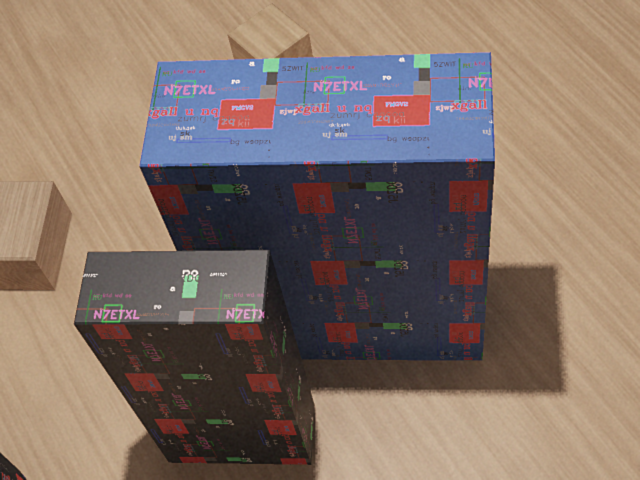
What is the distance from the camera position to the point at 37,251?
0.638m

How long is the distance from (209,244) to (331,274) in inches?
2.57

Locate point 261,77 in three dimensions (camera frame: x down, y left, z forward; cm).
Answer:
(-7.4, 2.7, 47.5)

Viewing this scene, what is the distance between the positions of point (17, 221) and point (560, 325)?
340 millimetres

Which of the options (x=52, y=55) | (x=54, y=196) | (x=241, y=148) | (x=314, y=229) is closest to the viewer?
(x=241, y=148)

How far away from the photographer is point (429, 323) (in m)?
0.572

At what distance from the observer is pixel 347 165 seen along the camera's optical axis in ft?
1.467

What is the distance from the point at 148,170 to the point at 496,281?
0.861 ft

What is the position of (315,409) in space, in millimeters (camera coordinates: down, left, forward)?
(99, 3, 606)

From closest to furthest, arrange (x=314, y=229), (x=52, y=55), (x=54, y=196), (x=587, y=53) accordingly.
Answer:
1. (x=314, y=229)
2. (x=54, y=196)
3. (x=587, y=53)
4. (x=52, y=55)

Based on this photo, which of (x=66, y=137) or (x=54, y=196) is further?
(x=66, y=137)

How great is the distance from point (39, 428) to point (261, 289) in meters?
0.243

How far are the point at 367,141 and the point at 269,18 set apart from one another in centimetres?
29.4

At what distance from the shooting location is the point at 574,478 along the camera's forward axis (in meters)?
0.569

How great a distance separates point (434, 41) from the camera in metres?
0.742

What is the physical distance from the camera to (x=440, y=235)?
49.2 centimetres

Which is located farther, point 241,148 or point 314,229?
point 314,229

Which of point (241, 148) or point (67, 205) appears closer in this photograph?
point (241, 148)

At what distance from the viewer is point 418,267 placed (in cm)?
51.9

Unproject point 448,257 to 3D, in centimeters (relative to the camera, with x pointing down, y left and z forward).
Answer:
(0.9, -6.3, 50.9)

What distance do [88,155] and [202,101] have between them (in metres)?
0.273

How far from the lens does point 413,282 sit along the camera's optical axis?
0.533 meters

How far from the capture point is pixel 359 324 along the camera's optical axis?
1.896ft
